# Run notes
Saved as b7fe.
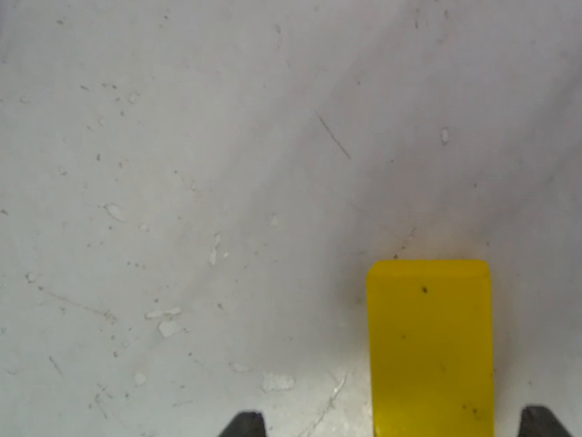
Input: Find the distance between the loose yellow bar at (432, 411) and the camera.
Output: approx. 110 millimeters
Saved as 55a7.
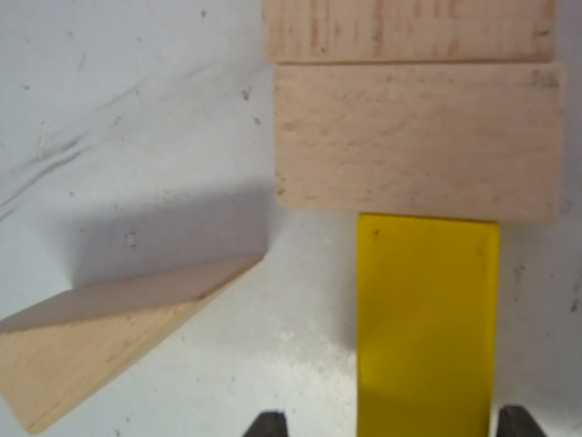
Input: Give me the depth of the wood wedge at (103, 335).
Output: approx. 111 millimeters
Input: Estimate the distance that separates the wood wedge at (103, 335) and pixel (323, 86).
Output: approx. 70 millimeters
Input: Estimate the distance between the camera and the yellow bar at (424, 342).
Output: approx. 96 millimeters
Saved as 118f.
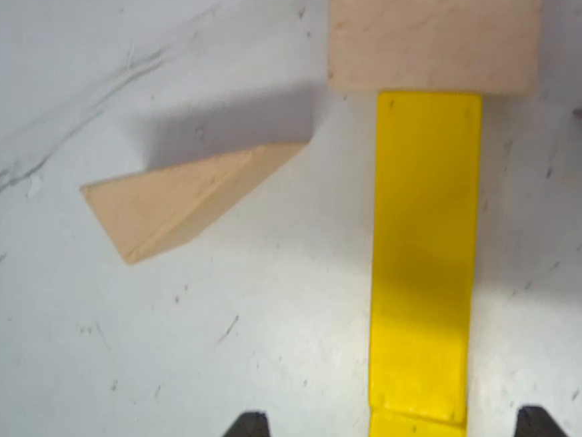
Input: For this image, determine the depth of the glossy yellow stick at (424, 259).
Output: approx. 129 millimeters
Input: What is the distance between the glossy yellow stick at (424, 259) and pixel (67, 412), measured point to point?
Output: approx. 165 millimeters
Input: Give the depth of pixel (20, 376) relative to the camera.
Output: approx. 221 millimeters
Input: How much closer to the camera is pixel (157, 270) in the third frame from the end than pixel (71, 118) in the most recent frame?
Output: 44 millimeters
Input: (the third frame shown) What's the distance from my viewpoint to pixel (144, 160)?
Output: approx. 179 millimeters
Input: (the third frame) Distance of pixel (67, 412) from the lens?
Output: approx. 214 millimeters
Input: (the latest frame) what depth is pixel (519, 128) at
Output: approx. 124 millimeters
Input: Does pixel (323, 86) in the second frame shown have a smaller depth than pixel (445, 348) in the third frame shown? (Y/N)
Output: Y
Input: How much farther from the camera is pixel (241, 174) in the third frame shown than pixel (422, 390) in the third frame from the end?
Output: 27 millimeters
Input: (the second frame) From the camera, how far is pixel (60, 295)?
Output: approx. 147 millimeters
